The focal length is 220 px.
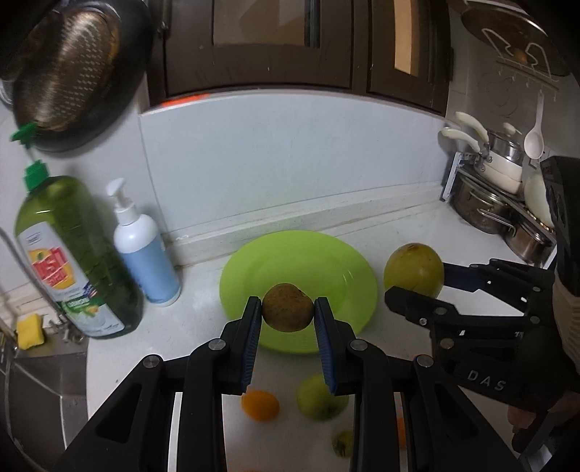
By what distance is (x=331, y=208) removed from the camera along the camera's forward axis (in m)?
0.413

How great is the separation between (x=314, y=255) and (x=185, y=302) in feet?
0.711

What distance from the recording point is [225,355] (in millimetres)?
69

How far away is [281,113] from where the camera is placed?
0.280m

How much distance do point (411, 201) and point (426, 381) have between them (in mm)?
560

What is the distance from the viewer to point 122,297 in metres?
0.224

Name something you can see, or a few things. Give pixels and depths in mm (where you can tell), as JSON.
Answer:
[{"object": "rack", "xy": [500, 196]}, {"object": "green plate", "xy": [326, 264], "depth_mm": 349}, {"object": "white pump bottle", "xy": [144, 247], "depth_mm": 218}, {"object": "green dish-soap bottle", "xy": [73, 254]}, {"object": "yellow sponge", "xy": [30, 330]}, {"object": "small brown kiwi", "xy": [288, 307], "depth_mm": 111}]

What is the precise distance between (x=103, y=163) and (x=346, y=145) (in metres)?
0.388

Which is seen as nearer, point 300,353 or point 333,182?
point 300,353

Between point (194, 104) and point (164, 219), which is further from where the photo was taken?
point (164, 219)

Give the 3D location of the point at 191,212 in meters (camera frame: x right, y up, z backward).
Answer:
(-0.147, 0.054, -0.318)

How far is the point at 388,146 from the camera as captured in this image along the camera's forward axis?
1.289ft

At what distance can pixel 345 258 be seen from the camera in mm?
346

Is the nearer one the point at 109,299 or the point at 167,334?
the point at 109,299

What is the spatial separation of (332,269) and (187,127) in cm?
29.4

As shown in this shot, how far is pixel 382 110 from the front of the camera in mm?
334

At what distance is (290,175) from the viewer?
353mm

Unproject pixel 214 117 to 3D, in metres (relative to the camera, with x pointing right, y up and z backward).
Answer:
(-0.096, 0.171, -0.247)
